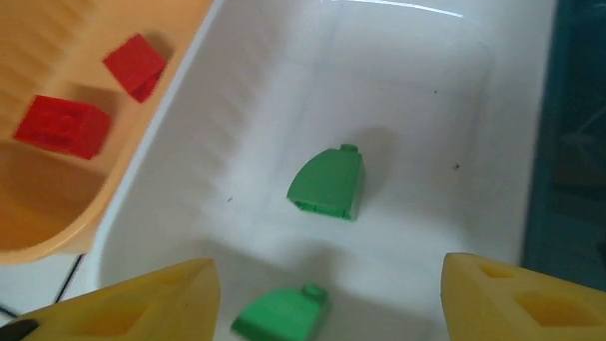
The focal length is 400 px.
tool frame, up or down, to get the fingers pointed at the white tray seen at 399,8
Up.

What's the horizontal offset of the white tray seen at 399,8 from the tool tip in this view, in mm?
Right 49mm.

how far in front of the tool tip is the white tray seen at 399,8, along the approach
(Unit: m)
0.192m.

